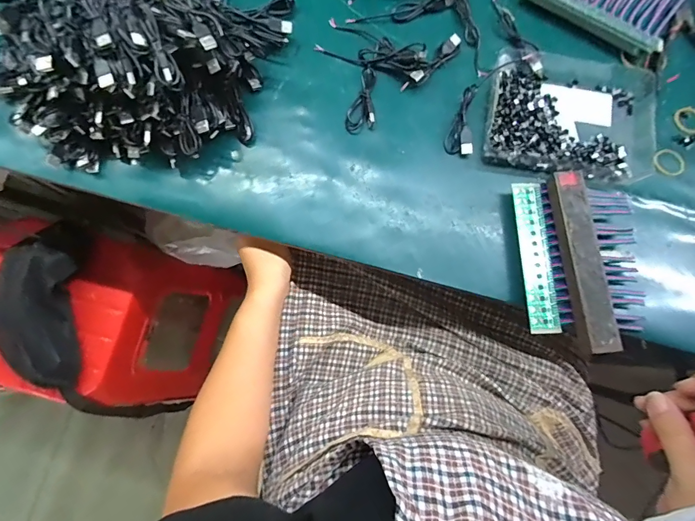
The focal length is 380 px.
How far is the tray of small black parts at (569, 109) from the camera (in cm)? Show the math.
Endpoints: (487, 106), (655, 131)
Physical size ~ 20.4 cm
Size in the image = sqrt((655 - 487)**2 + (131 - 106)**2) = 170 px
Depth = focal length * physical size / size in the image = 380 * 20.4 / 170 = 45.6 cm
